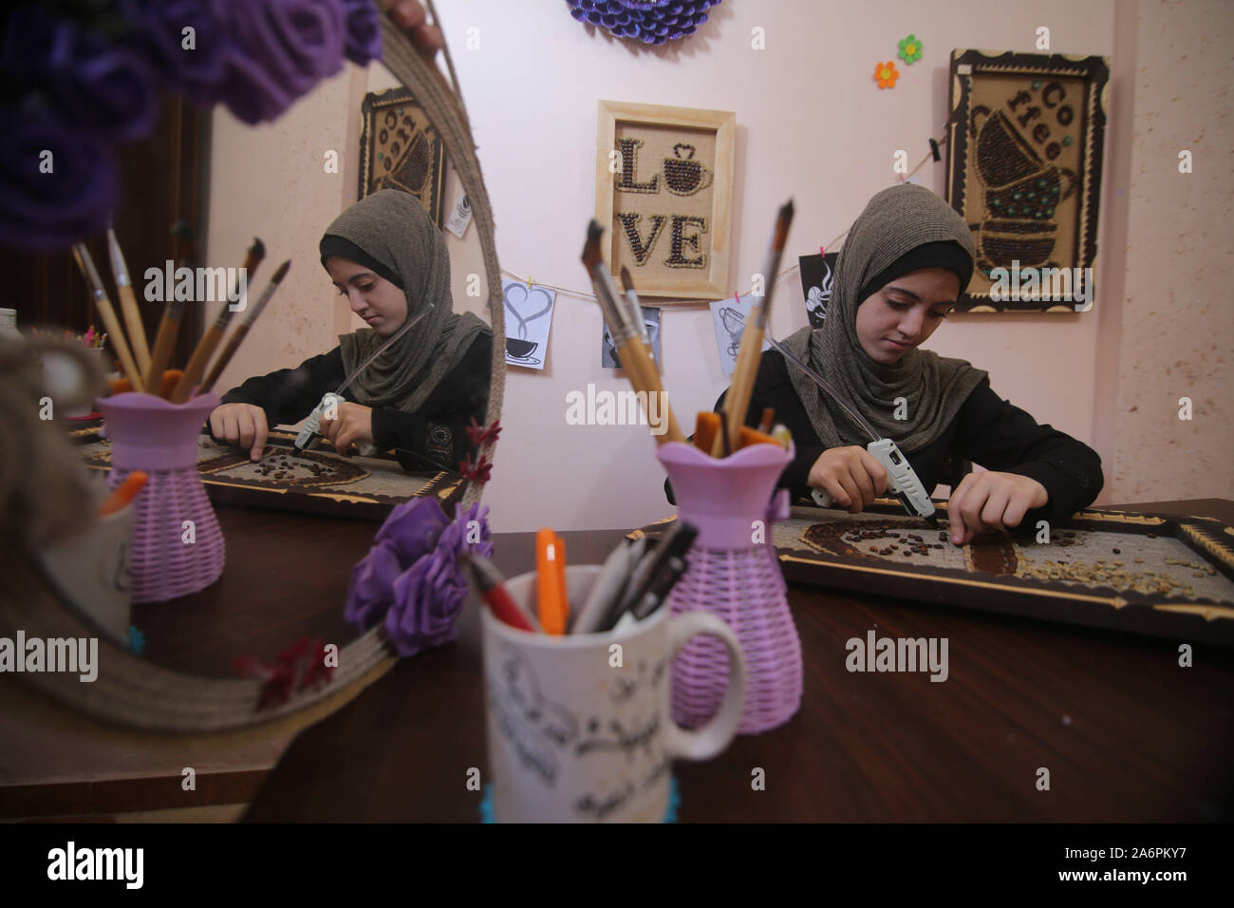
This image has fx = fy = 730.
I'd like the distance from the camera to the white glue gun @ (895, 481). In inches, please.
Around 30.2 inches

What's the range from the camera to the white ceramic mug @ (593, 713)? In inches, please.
Around 11.3 inches

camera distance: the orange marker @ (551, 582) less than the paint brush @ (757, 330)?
Yes

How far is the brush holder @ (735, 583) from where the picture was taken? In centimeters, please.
Around 38.8 centimeters

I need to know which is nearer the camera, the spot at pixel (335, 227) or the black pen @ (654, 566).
The black pen @ (654, 566)

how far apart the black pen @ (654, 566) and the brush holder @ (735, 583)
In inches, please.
Around 3.0 inches

